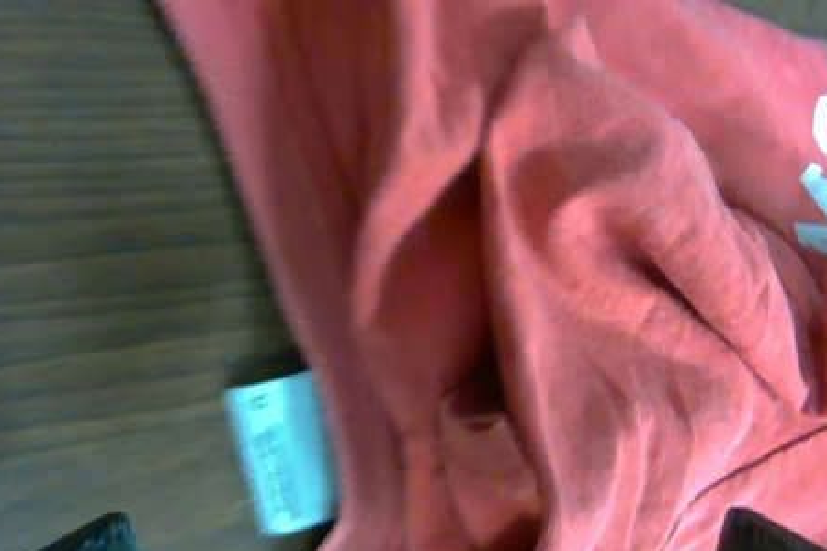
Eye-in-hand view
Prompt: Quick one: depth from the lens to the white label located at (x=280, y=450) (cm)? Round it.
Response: Somewhere near 13 cm.

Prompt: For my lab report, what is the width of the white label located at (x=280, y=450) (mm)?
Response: Just about 18 mm.

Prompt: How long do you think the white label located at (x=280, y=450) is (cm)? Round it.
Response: 3 cm, roughly.

